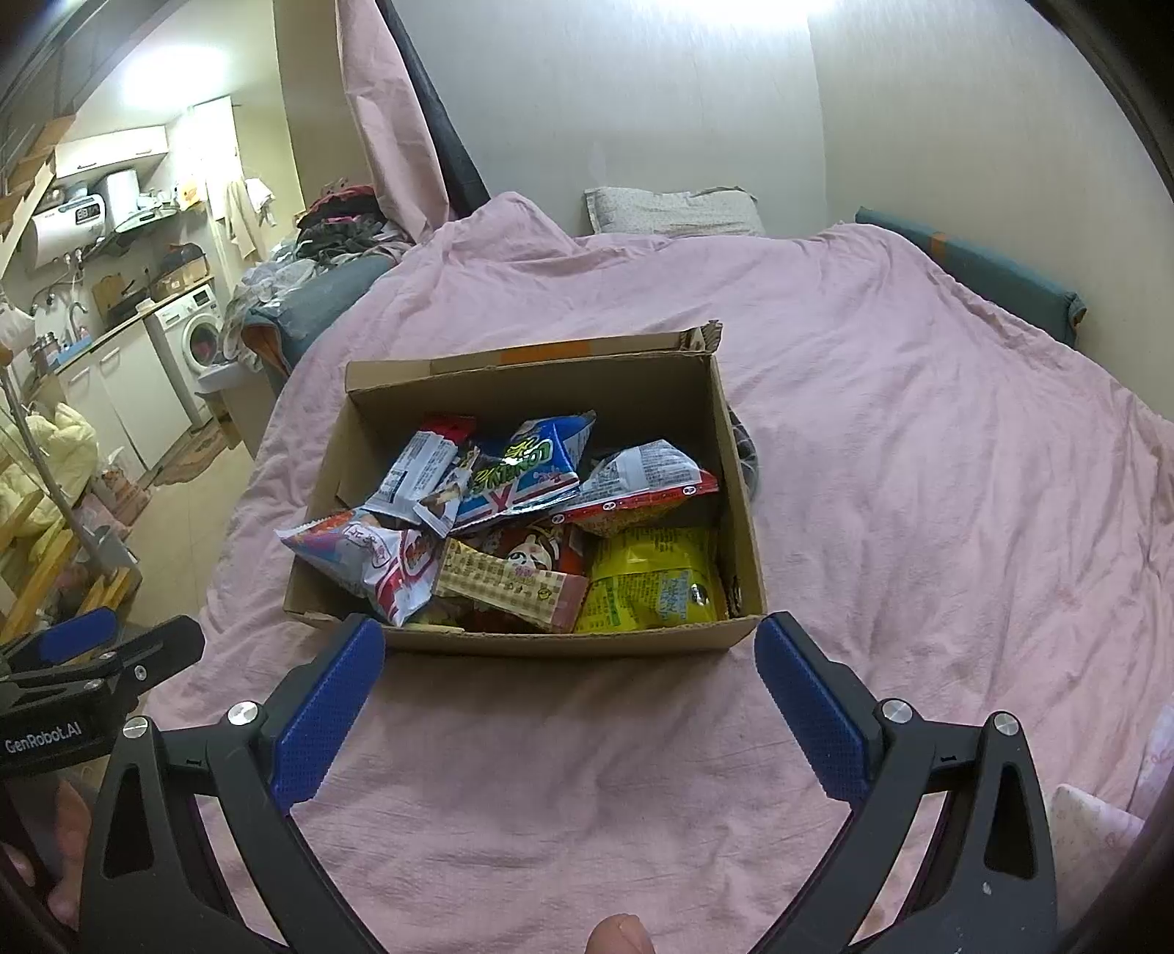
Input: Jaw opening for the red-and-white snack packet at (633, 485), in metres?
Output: 0.046 metres
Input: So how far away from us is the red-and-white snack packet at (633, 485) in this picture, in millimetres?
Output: 270 millimetres
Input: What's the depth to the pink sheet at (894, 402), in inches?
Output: 17.3 inches
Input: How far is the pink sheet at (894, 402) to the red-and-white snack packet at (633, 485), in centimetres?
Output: 40.7 centimetres
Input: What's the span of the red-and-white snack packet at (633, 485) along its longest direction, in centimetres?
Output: 9.2 centimetres
